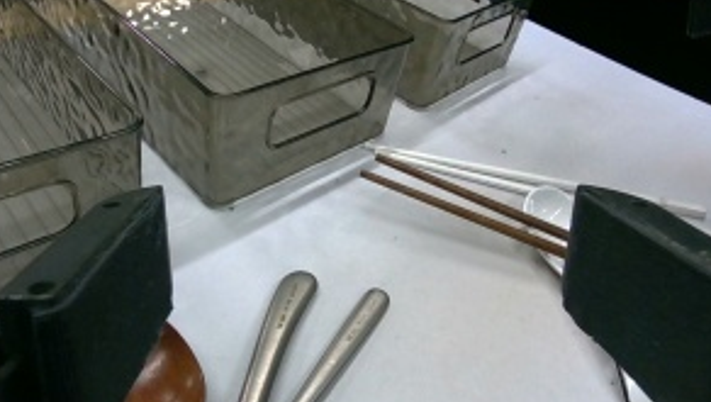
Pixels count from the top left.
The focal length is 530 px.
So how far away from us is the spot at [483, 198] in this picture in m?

0.325

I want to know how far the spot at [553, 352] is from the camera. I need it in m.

0.275

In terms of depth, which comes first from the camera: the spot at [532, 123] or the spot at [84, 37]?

spot at [84, 37]

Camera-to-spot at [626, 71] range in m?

0.554

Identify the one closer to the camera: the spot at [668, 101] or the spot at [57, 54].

spot at [57, 54]

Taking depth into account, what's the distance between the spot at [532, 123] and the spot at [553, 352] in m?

0.223

